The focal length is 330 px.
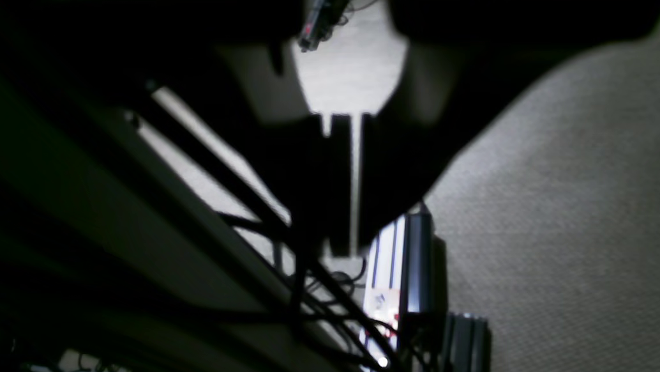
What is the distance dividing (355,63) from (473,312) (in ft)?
3.052

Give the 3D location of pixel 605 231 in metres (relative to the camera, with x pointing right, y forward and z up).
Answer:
(0.497, 0.592, -0.082)

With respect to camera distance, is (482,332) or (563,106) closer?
(482,332)

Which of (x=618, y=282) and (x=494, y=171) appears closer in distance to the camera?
(x=618, y=282)

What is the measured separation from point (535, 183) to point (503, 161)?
9.0 cm

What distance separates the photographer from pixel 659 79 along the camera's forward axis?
0.784m

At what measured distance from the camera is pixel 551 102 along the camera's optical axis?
843mm

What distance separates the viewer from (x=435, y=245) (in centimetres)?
67.3

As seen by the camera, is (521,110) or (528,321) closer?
(528,321)

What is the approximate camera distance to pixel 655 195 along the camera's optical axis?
604mm

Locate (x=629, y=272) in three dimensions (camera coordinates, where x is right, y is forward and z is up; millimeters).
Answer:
(492, 538, -143)

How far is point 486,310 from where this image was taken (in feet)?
1.853

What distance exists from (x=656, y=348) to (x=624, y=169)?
35.5 cm

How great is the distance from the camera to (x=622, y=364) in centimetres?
46.3

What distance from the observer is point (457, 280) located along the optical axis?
61.2 cm

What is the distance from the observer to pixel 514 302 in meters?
0.560

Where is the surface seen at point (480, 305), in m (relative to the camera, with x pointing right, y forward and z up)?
(0.266, 0.573, -0.213)

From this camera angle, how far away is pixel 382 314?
55.8 cm

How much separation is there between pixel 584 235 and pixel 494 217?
0.475 ft

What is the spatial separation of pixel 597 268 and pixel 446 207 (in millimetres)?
271

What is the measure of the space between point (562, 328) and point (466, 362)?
0.166m
